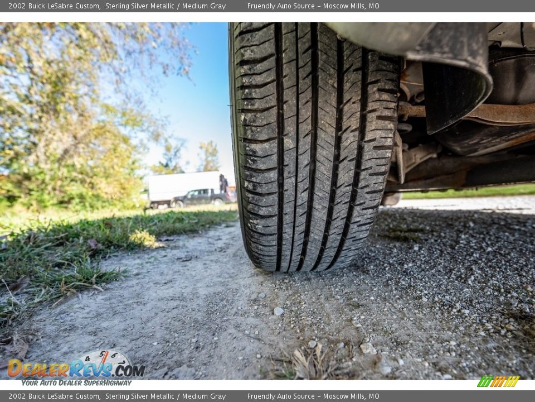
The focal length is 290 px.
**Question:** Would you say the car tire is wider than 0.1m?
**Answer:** Yes

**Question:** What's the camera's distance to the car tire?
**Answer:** I'd say 0.411m.

